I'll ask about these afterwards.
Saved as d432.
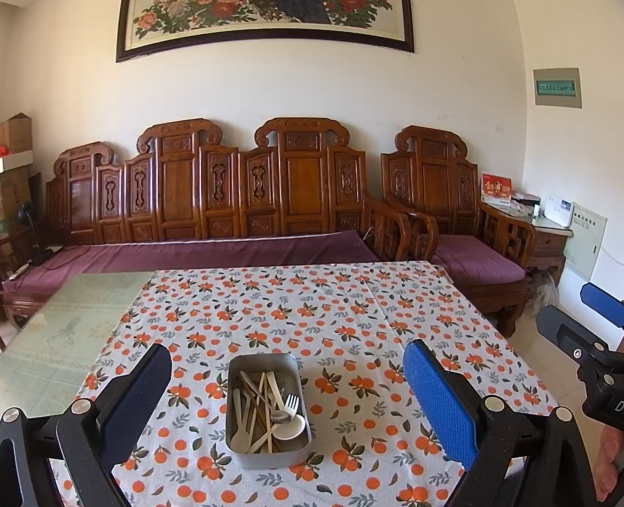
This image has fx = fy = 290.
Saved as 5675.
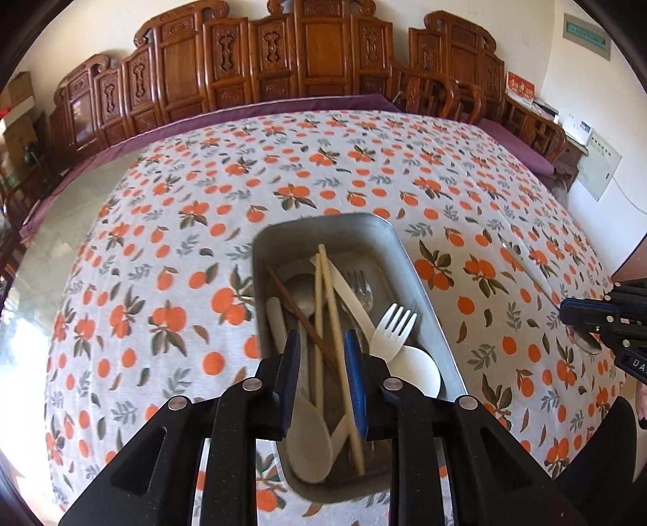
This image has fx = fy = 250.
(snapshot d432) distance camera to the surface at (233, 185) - 151 cm
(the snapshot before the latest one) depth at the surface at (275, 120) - 146 cm
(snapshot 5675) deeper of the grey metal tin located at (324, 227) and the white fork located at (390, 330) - the grey metal tin
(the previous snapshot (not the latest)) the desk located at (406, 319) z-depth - 70 cm
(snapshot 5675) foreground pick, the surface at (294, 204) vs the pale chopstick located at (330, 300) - the pale chopstick located at (330, 300)
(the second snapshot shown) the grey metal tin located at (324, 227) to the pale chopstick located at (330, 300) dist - 7 cm
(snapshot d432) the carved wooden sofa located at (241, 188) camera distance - 152 cm
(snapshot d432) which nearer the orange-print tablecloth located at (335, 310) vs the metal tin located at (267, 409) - the metal tin
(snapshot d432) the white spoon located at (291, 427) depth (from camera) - 39 cm
